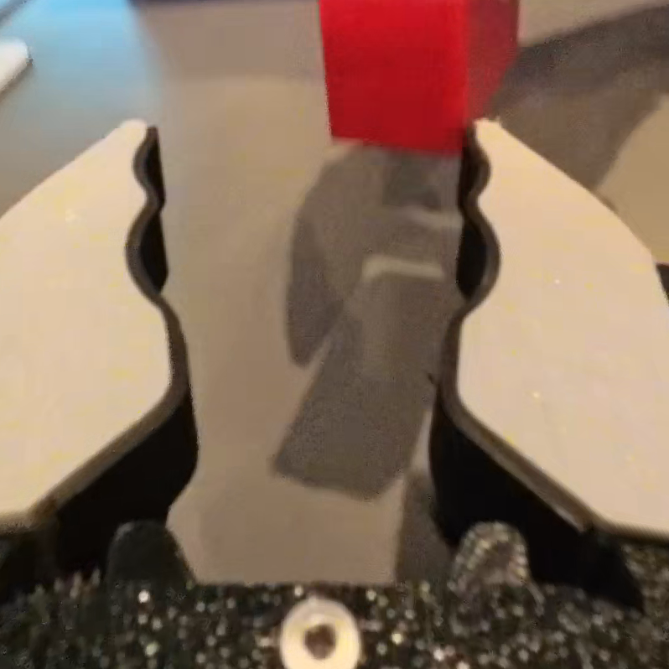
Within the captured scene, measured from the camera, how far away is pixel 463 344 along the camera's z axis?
8.2 cm

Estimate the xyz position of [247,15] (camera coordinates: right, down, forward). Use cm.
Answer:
(-5.5, -19.8, 38.4)

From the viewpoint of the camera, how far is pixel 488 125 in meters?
0.12

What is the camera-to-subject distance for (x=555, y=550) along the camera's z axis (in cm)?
7.4

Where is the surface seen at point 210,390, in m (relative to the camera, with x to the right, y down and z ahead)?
(-0.041, 0.015, 0.231)

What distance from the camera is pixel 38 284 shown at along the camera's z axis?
0.284 ft

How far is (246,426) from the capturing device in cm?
22.0

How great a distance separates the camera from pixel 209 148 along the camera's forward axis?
31.1 cm

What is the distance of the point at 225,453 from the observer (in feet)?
0.71

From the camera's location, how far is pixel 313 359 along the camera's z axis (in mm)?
229

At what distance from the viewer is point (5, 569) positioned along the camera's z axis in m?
0.06
